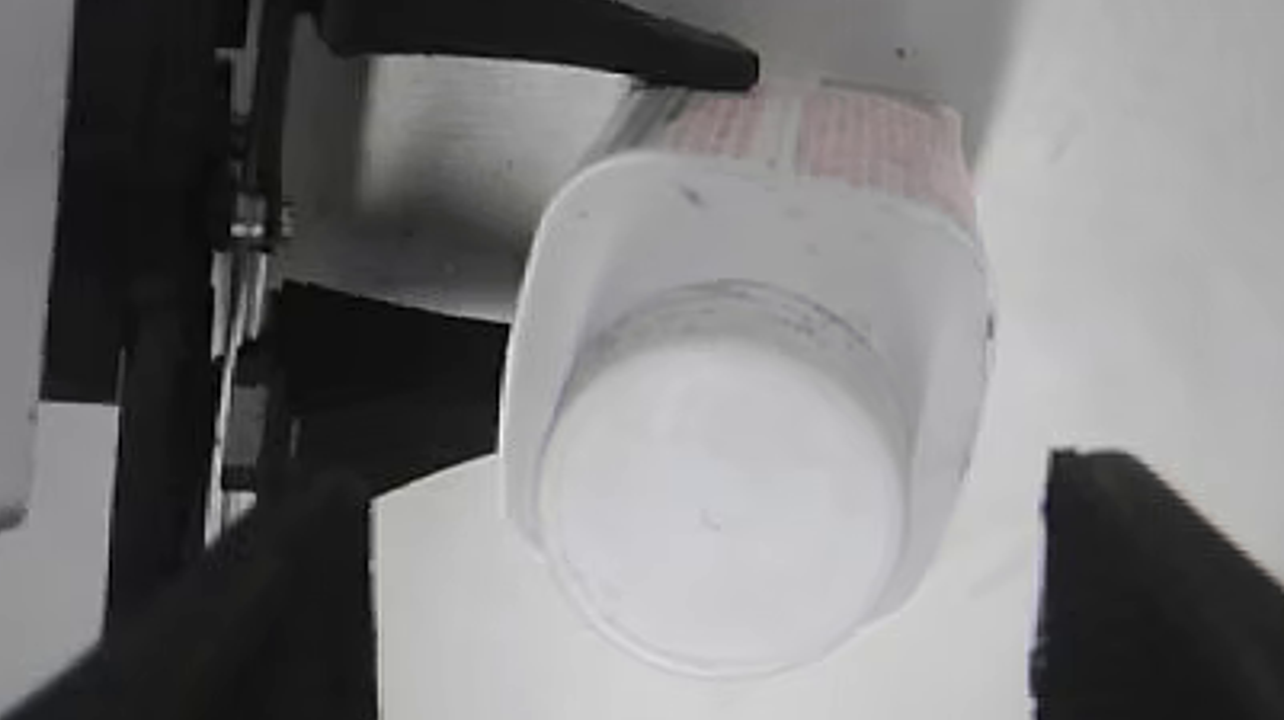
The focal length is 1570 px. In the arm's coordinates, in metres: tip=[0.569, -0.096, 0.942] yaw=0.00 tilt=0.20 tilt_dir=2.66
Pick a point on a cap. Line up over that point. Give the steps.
Cap: at (725, 472)
Where the gripper would land: (775, 364)
Error right in the image ≈ -0.005 m
Error up in the image ≈ -0.011 m
Image right, in the arm's axes = (cos(yaw), sin(yaw)) = (cos(0.00), sin(0.00)) = (1.000, 0.000)
Image up, in the arm's axes = (-sin(yaw), cos(yaw)) = (0.000, 1.000)
Move = error right × image right + error up × image up = -0.005 × (1.000, 0.000) + (-0.011) × (0.000, 1.000) = (-0.005, -0.011) m
Target = tip + move = (0.569, -0.096) + (-0.005, -0.011) = (0.564, -0.107) m
Distance to move = √((-0.005)² + (-0.011)²) = 0.012 m
Lined up before the move (within 0.02 m)? 0.012 < 0.02, so yes
